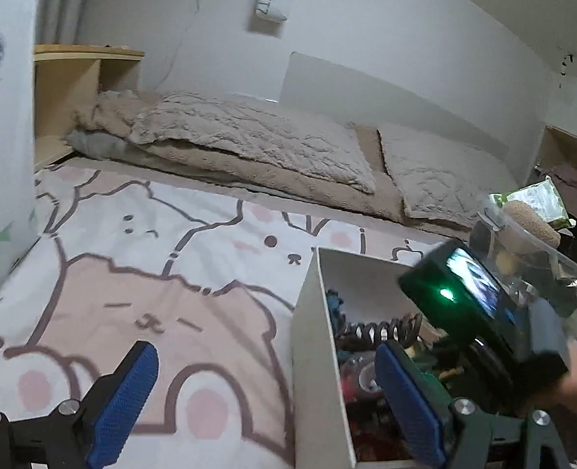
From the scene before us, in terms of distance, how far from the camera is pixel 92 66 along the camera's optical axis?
2.116 ft

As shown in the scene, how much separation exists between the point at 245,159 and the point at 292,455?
26.18 inches

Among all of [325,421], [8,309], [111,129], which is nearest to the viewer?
[325,421]

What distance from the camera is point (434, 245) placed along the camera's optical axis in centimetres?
73.1

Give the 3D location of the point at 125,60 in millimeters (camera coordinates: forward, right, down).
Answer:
(918, -617, -706)

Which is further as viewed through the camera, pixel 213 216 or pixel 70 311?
pixel 213 216

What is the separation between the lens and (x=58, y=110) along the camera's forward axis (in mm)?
675

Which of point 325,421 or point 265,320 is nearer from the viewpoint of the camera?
point 325,421

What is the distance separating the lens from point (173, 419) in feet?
0.753

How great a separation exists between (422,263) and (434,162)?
3.037 feet

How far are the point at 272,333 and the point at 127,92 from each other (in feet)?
2.999

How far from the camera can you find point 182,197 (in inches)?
23.70

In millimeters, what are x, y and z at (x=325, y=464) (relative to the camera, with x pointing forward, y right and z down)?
(164, 30, 157)

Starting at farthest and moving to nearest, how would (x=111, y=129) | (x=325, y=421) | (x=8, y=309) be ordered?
(x=111, y=129) → (x=8, y=309) → (x=325, y=421)

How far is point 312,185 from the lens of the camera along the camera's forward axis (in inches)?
31.19

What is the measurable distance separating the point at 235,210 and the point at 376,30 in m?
0.974

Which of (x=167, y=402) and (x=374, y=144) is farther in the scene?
(x=374, y=144)

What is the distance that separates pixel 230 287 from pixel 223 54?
0.973 m

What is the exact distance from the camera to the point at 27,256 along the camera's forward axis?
0.308 m

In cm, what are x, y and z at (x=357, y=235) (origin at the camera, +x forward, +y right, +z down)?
(66.2, 15.3, 0.1)

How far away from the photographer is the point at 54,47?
426 mm

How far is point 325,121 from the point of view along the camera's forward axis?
98.1 centimetres

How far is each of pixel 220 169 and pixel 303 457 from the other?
660 millimetres
